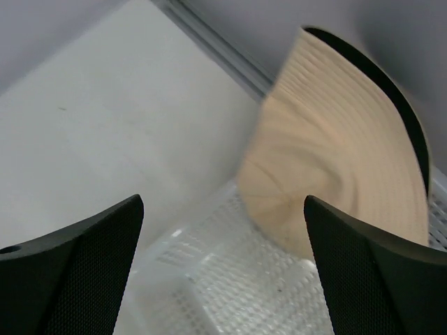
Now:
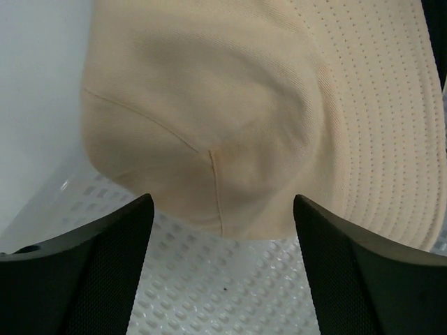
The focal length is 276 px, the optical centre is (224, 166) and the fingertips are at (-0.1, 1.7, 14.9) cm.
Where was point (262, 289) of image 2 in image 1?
[304, 298]
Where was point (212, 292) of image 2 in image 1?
[270, 290]
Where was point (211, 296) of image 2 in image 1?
[269, 292]
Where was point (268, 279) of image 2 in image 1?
[309, 292]
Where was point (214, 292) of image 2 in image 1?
[271, 290]
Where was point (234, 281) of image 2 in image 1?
[286, 286]
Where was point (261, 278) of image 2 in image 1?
[304, 290]
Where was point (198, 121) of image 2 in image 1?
[287, 178]
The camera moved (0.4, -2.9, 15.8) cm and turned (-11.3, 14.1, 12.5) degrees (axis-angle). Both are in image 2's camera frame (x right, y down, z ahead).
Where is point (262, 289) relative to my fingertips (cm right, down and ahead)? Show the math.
In image 1: (304, 298)
Lens distortion: small
Without the rotation = (304, 298) rotated by (11.3, -14.1, -12.5) degrees = (249, 221)
Disparity in y = 221 - 289 = -68 px
Pixels from centre = 221 - 166 = 55 px
Depth = (focal length · move down - pixels from centre · move ahead) / disparity = (276 · (-2.9) - 55 · 15.8) / (-68) = (-800.4 - 869) / (-68) = -1669.4 / (-68) = 24.6 cm
Right of the camera ≈ 3.5 cm
Down from the camera ≈ 11.1 cm
From the fingertips = (right, down, depth) - fingertips = (3.5, 11.1, 24.6) - (-0.1, 1.7, 14.9) = (3.6, 9.4, 9.7) cm
Between the fingers? no
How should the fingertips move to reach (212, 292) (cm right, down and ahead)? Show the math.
In image 1: (270, 290)
Lens distortion: small
Without the rotation = (270, 290) rotated by (11.3, -14.1, -12.5) degrees = (219, 223)
Disparity in y = 223 - 292 = -69 px
Pixels from centre = 223 - 166 = 57 px
Depth = (focal length · move down - pixels from centre · move ahead) / disparity = (276 · (-2.9) - 57 · 15.8) / (-69) = (-800.4 - 900.6) / (-69) = -1701 / (-69) = 24.7 cm
Right of the camera = (x - centre x) · depth / focal length = (212 - 224) · 24.7 / 276 = -1.1 cm
Down from the camera = (y - centre y) · depth / focal length = (292 - 166) · 24.7 / 276 = 11.3 cm
From the fingertips = (right, down, depth) - fingertips = (-1.1, 11.3, 24.7) - (-0.1, 1.7, 14.9) = (-1.0, 9.6, 9.8) cm
Between the fingers? no
